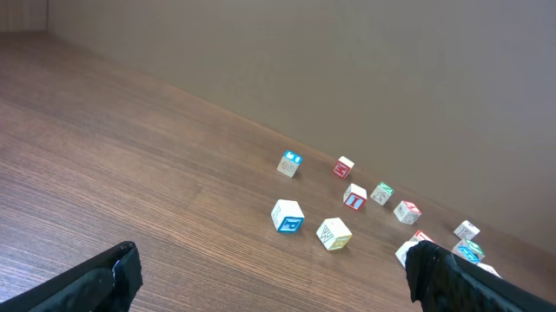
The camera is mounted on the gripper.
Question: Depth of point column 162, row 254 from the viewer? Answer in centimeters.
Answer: Depth: 27.5 cm.

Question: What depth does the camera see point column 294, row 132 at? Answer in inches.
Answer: I'd say 24.7 in.

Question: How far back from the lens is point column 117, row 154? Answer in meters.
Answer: 0.366 m or so.

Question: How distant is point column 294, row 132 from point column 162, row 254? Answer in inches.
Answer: Somewhere around 16.2 in.

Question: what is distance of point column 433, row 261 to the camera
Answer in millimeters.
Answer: 85 mm, roughly.

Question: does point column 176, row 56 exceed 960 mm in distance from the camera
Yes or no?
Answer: no

